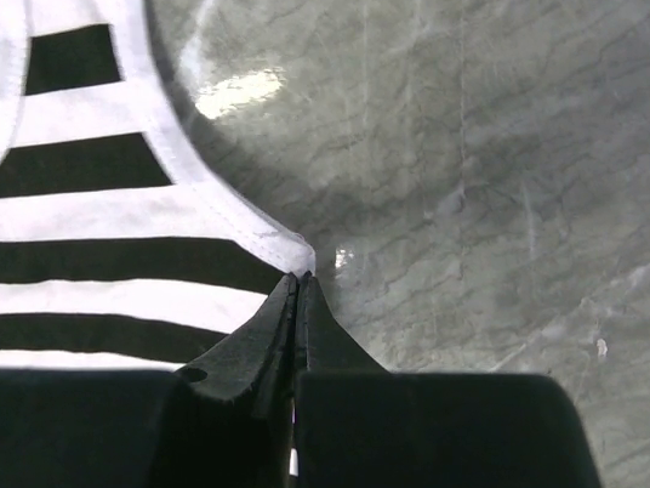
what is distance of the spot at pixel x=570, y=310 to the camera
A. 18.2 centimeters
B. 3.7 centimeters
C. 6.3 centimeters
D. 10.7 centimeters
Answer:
A
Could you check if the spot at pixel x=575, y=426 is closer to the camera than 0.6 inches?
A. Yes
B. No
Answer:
B
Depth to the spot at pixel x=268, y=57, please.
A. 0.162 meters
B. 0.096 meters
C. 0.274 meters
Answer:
A
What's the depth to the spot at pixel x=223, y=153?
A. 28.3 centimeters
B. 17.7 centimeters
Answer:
B
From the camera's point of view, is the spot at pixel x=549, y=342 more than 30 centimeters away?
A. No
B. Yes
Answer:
A
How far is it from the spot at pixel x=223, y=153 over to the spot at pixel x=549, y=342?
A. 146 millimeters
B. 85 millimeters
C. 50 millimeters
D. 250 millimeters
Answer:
A
